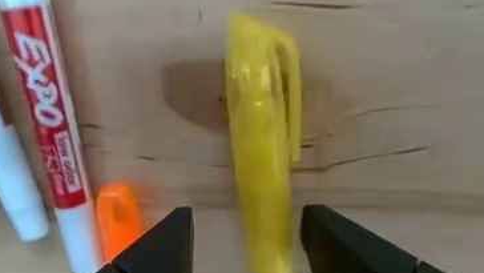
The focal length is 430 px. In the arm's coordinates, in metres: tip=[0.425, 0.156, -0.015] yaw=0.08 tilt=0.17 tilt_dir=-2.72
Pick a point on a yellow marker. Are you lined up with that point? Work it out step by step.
Yellow marker: at (263, 149)
Going straight down, the gripper lands at: (256, 223)
Gap right in the picture ≈ 0.001 m
Gap up in the picture ≈ 0.027 m
Picture right, in the arm's axes = (cos(yaw), sin(yaw)) = (cos(0.08), sin(0.08)) = (0.997, 0.080)
Picture up, in the arm's axes = (-sin(yaw), cos(yaw)) = (-0.080, 0.997)
Move = gap right × picture right + gap up × picture up = 0.001 × (0.997, 0.080) + 0.027 × (-0.080, 0.997) = (-0.001, 0.027) m
Goal = tip + move = (0.425, 0.156) + (-0.001, 0.027) = (0.424, 0.183) m
Distance to move = √((-0.001)² + 0.027²) = 0.027 m
Lined up (within 0.02 m)? 0.027 ≥ 0.02, so no
